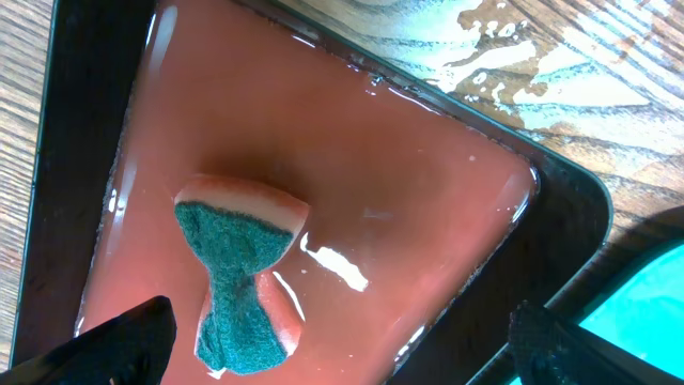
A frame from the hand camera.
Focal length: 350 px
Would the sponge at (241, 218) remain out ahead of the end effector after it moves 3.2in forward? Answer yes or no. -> No
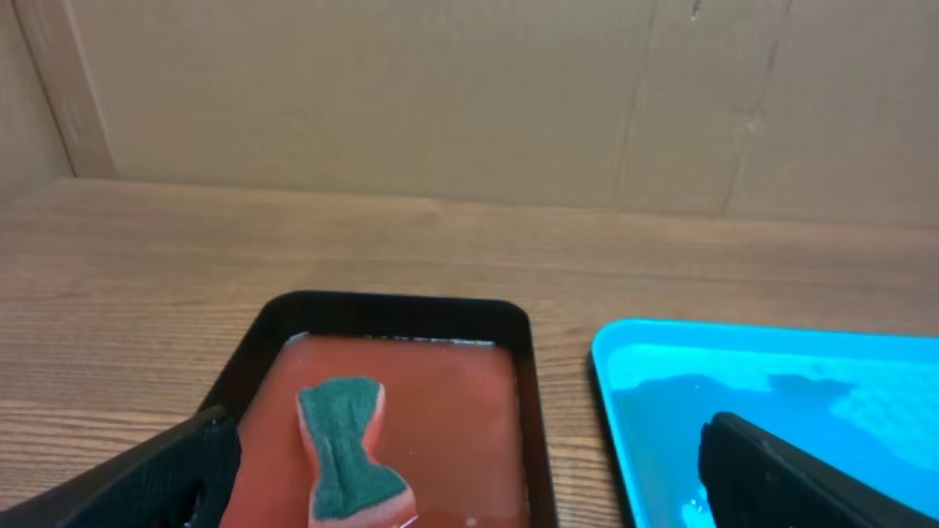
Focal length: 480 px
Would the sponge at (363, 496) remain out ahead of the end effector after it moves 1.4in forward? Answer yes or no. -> Yes
